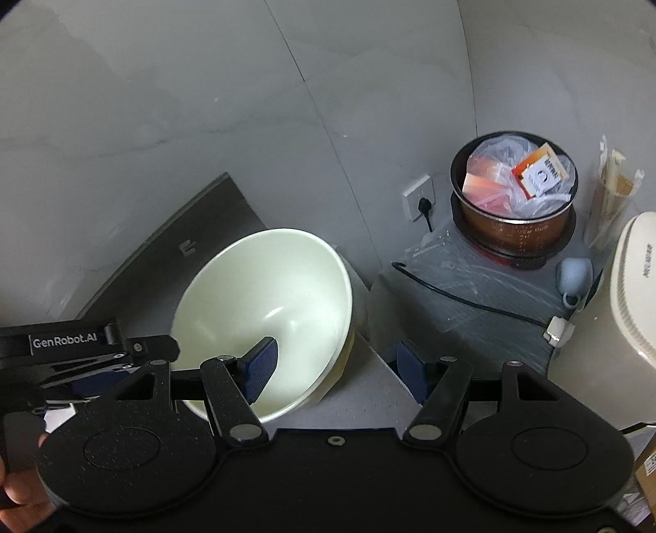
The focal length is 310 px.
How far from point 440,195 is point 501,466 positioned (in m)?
0.70

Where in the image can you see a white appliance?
[627,299]

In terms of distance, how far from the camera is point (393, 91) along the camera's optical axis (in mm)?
447

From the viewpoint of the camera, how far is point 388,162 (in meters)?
0.54

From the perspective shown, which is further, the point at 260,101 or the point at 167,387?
the point at 260,101

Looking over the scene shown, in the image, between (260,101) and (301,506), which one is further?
(260,101)

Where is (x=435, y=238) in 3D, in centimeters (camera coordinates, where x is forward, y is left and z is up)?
(54.8, -18.7, 6.4)

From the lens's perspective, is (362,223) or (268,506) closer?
(268,506)

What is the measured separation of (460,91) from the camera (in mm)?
529

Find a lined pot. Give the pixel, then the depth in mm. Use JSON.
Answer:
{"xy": [515, 201], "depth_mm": 395}

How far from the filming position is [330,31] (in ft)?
1.08

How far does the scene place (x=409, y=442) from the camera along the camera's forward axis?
0.05 metres

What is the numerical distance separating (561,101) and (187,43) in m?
0.61

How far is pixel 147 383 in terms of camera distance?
0.244 feet

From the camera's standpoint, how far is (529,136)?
1.382 ft

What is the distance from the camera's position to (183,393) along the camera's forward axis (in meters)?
0.08

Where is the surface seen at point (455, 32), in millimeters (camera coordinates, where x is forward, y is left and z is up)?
(425, -236, 473)

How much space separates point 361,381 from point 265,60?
0.38m

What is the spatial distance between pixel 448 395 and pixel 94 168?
0.41 m
